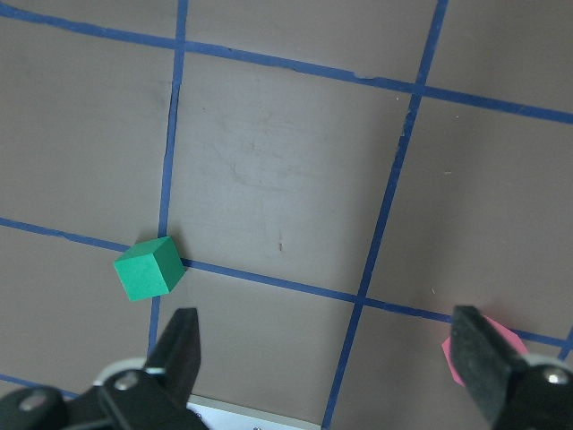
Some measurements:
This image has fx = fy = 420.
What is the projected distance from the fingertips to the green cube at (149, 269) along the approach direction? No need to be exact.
I'd say 11 inches.
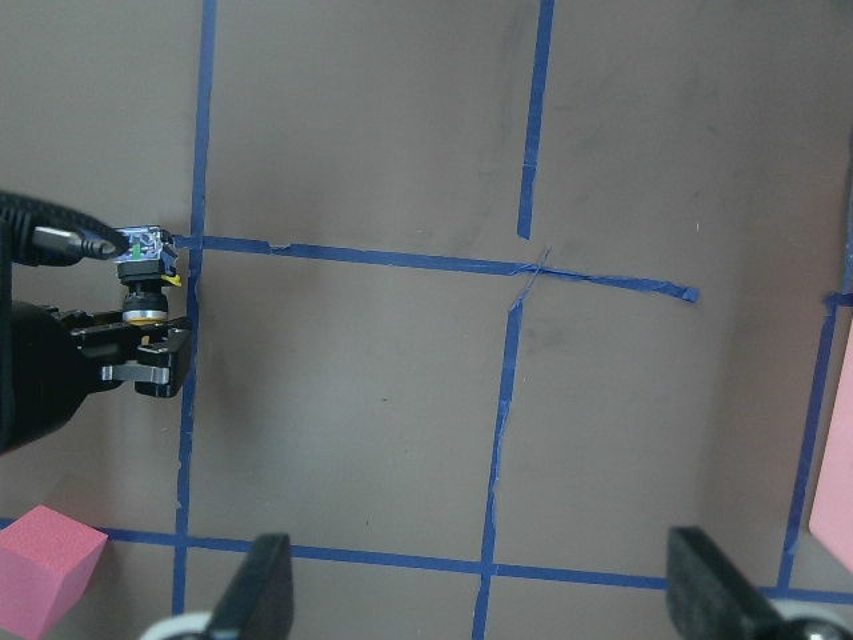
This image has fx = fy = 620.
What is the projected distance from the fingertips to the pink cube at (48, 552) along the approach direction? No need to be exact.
I'd say 11 inches.
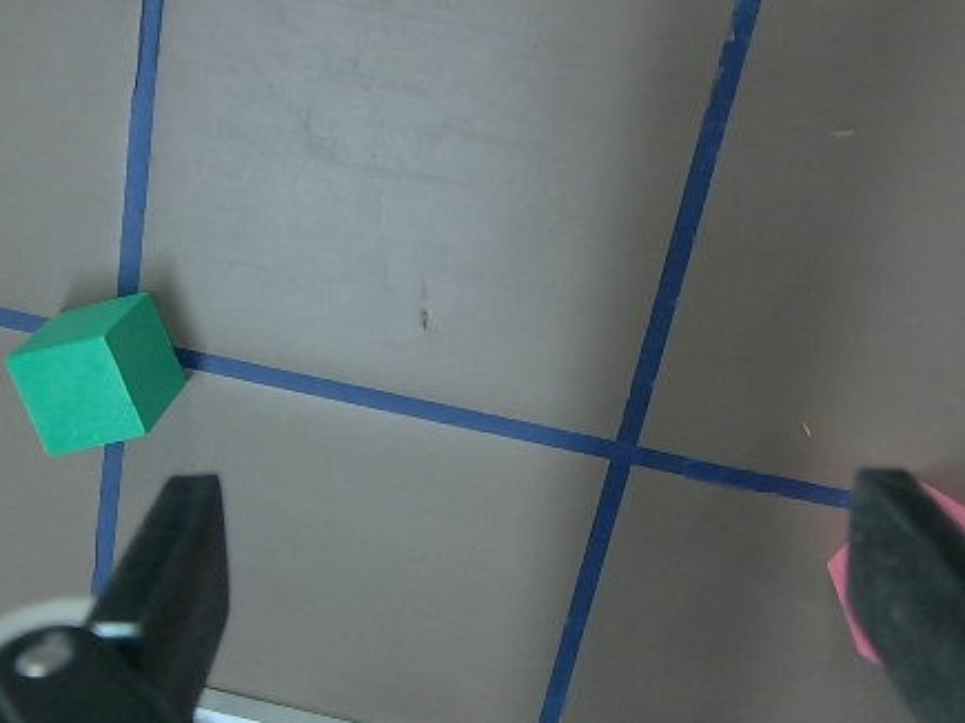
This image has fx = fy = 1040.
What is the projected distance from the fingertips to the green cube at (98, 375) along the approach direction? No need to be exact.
I'd say 10 inches.
